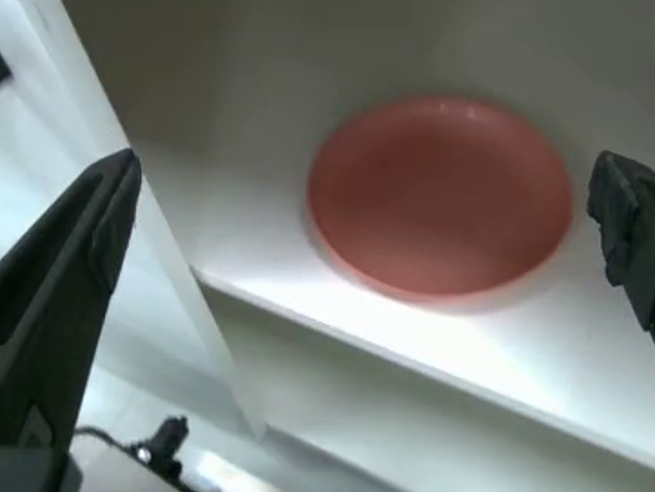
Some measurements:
The width of the red plate is 156 millimetres.
The range from the camera to the red plate is 366 millimetres.
